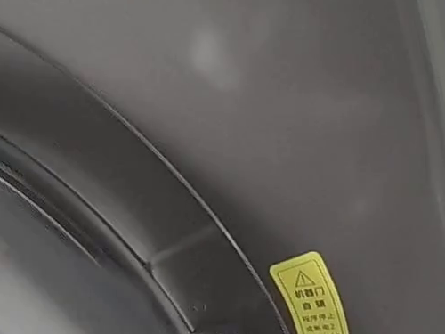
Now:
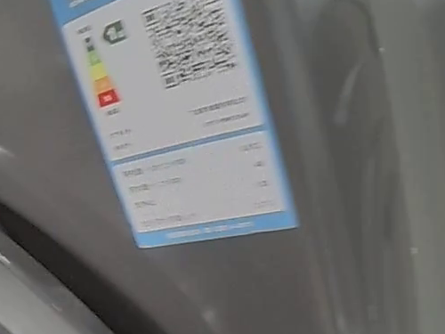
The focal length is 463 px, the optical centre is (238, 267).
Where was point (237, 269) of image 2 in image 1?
out of view
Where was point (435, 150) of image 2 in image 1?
[439, 47]
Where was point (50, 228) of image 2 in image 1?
out of view
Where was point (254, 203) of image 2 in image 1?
out of view
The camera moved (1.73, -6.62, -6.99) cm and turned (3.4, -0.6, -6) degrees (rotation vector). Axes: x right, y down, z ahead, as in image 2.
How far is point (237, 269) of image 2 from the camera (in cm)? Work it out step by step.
Match in image 1: out of view, so can't triangulate
Estimated depth ≈ 18.2 cm
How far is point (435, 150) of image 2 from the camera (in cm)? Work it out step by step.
Match in image 1: (439, 47)
Lens distortion: too large to triangulate
Estimated depth ≈ 67.8 cm
